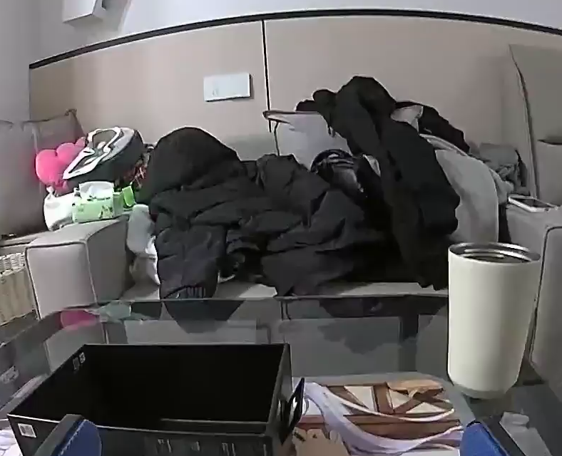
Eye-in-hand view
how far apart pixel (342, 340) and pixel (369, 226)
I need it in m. 0.52 m
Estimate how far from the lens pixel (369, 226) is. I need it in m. 0.99 m
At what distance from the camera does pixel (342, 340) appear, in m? 0.50 m
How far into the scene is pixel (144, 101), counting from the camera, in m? 1.61 m
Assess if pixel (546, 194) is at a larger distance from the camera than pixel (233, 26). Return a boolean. false
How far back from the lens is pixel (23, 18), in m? 1.53 m
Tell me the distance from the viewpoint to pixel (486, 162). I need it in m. 1.31 m
